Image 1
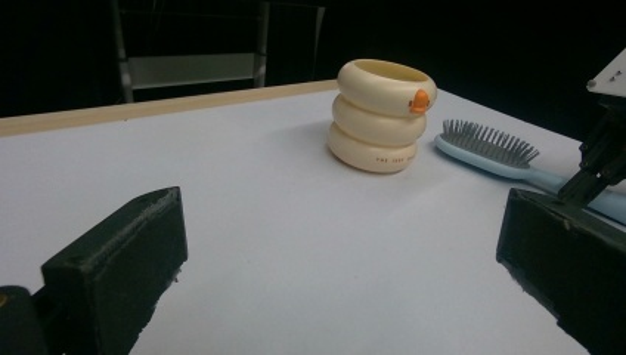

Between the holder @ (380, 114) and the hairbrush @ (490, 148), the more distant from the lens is the hairbrush.
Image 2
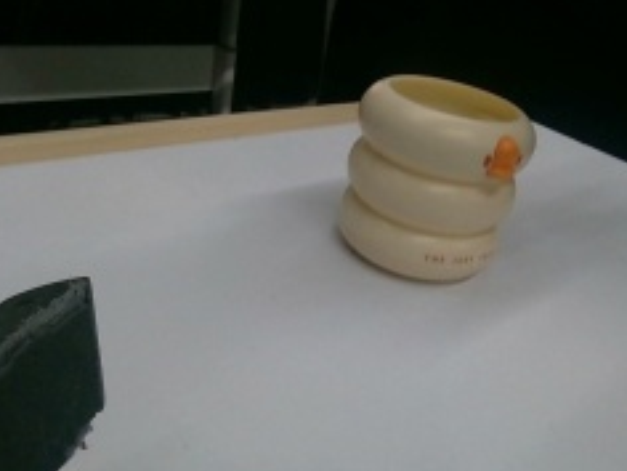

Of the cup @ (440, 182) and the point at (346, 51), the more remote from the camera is the point at (346, 51).
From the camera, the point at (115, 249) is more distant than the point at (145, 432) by 10.2 centimetres.
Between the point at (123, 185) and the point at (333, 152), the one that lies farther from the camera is the point at (333, 152).
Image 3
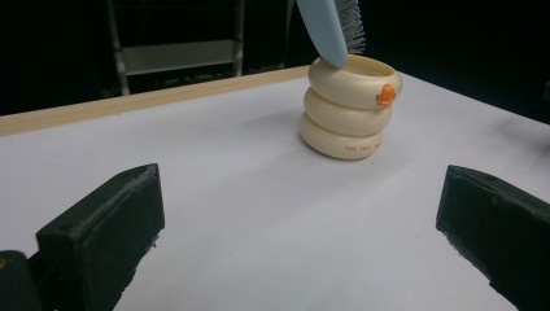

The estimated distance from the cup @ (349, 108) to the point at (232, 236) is 17.2 centimetres.
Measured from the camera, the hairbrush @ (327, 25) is 24.4 centimetres away.
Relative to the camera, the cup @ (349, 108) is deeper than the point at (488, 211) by 22.0 centimetres.
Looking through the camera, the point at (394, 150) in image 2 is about 31.0 centimetres away.
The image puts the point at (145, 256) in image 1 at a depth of 6.9 centimetres.
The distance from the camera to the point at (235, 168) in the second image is 43.7 centimetres.
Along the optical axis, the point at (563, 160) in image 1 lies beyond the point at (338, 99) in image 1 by 12.5 centimetres.
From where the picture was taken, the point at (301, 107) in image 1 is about 48.1 centimetres away.
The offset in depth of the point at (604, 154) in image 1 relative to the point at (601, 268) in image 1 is 26.7 centimetres.
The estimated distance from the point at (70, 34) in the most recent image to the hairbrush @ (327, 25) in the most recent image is 126.4 centimetres.
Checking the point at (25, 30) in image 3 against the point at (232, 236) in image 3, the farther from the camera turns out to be the point at (25, 30) in image 3.
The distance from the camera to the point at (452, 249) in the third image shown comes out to 24.2 centimetres.
